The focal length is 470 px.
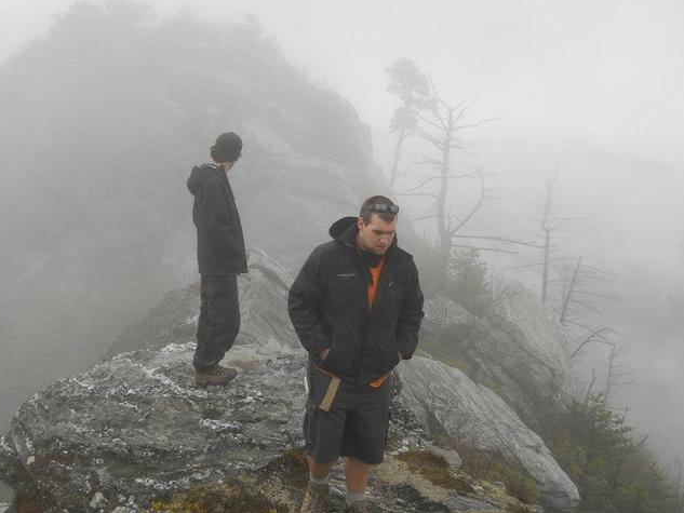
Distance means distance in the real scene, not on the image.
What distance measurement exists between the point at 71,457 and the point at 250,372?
2596mm

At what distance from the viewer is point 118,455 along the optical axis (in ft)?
14.6

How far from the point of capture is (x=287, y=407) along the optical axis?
573cm

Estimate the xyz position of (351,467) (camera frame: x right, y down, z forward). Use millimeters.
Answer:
(83, 1851, 4031)

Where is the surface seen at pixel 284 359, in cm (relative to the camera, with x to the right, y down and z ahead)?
(-90, 162, 725)

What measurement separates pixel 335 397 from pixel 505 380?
14036 millimetres

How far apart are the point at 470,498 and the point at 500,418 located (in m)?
7.47

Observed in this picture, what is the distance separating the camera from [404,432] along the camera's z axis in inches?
239

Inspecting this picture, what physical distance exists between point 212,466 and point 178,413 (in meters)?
1.00

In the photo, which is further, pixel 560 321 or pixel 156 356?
pixel 560 321

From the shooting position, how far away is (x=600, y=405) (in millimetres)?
14797

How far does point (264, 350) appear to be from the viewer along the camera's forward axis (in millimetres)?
7944

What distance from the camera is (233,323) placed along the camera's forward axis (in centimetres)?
567

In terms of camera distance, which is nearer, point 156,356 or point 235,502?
point 235,502

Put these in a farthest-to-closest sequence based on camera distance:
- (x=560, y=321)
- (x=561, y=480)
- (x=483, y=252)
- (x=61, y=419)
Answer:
(x=483, y=252) → (x=560, y=321) → (x=561, y=480) → (x=61, y=419)

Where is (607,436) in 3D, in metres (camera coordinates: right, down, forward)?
(8.07, 5.52, 14.26)

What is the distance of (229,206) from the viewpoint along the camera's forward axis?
17.4ft

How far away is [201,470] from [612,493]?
12.7m

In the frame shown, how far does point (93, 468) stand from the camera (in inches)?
168

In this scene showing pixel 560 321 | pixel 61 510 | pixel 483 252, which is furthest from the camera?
pixel 483 252

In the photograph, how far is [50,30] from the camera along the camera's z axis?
33901 mm

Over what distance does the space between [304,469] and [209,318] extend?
2.05m

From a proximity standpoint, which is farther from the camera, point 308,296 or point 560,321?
point 560,321
